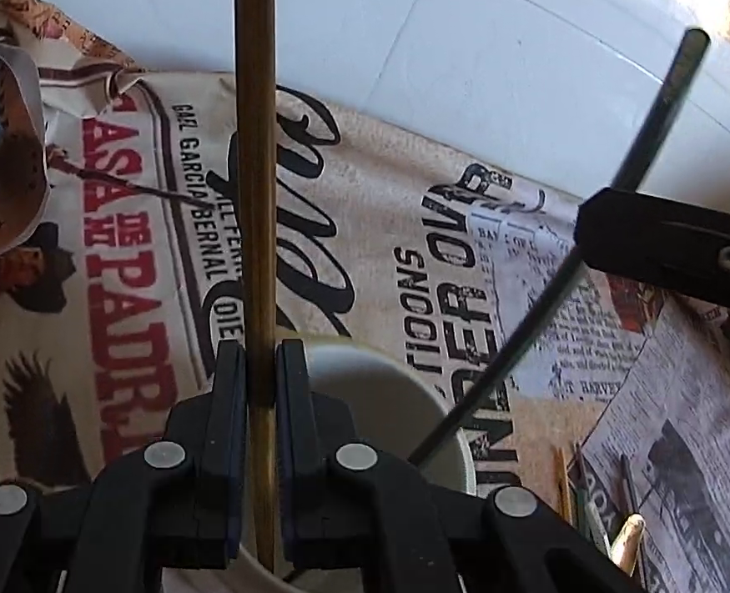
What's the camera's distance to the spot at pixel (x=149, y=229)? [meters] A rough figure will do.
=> 0.26 meters from the camera.
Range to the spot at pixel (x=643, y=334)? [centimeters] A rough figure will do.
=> I'd say 42 centimeters.
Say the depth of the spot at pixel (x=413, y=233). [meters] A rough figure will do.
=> Its depth is about 0.36 meters.
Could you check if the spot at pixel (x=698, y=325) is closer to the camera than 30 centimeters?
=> no
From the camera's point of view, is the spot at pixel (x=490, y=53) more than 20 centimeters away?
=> yes
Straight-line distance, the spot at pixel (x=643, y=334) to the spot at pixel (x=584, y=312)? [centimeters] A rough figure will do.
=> It's about 8 centimeters.
